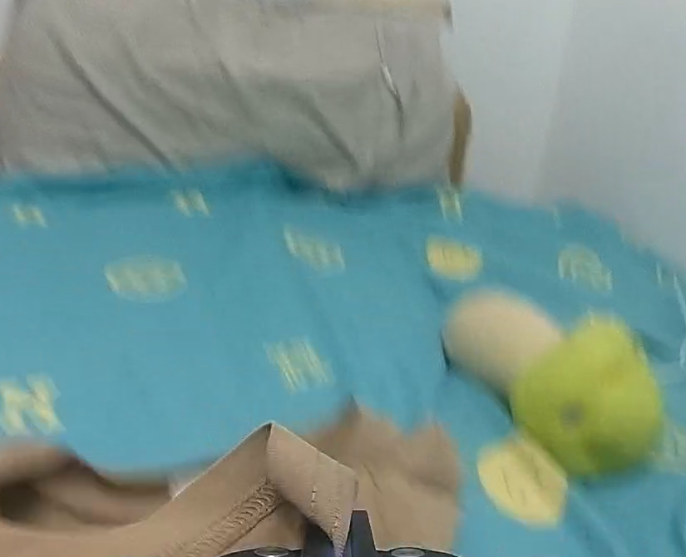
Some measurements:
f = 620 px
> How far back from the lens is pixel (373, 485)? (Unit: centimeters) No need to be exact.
It's 28 centimeters away.
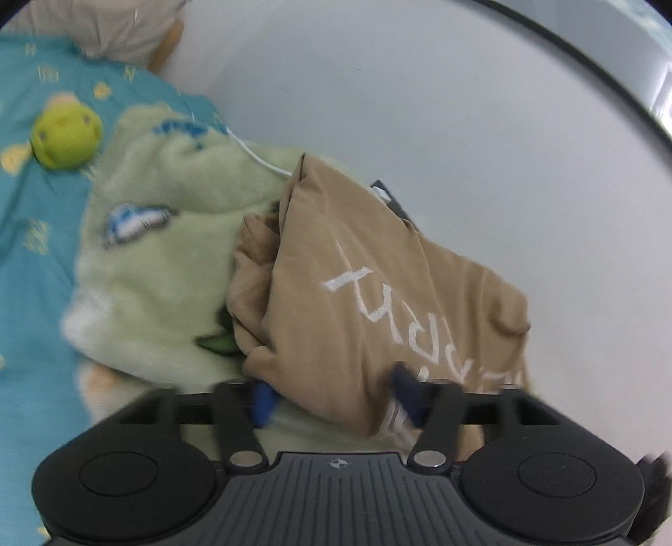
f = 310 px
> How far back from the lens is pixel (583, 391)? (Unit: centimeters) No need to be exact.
It's 36 centimeters away.
